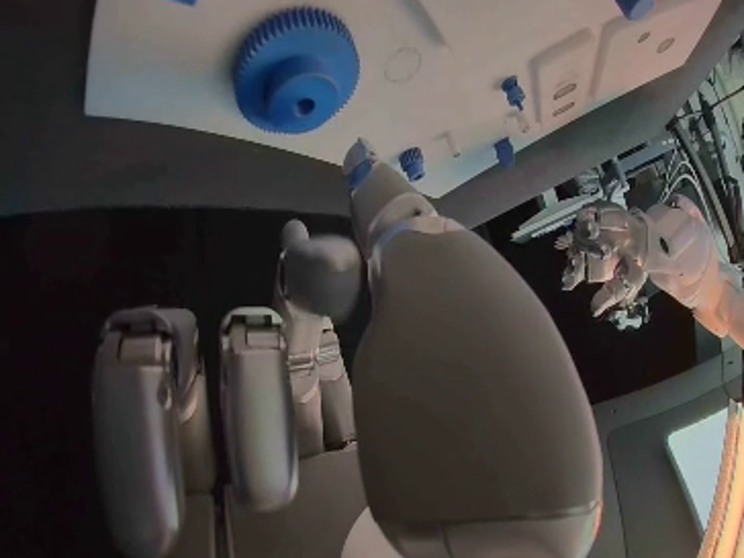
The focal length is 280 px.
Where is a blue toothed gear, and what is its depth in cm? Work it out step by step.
Location: (295, 72)
Opposite edges: (296, 9), (296, 133)
Size in pixels = 133 − 9 = 124 px
Real size ≈ 4.7 cm
Distance from the camera = focal length × real size / size in pixels = 280 × 4.7 / 124 = 10.6 cm
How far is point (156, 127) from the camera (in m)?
0.108
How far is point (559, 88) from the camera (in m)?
0.178
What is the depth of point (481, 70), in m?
0.155
